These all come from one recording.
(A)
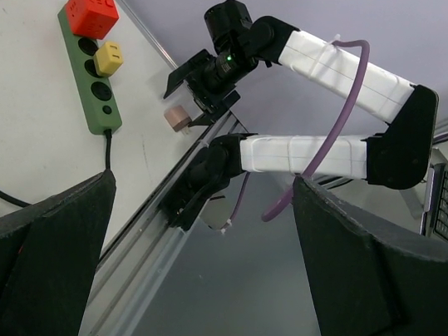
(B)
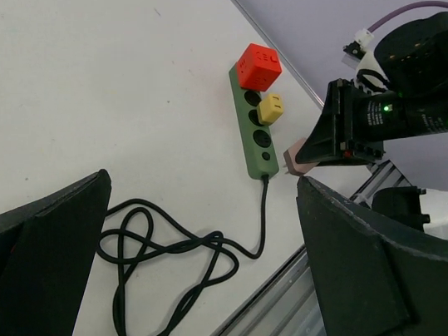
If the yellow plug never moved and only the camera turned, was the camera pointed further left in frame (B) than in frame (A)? yes
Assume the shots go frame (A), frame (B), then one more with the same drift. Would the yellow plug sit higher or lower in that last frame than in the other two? lower
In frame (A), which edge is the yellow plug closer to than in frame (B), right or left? left
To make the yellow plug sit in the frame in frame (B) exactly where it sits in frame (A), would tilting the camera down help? yes
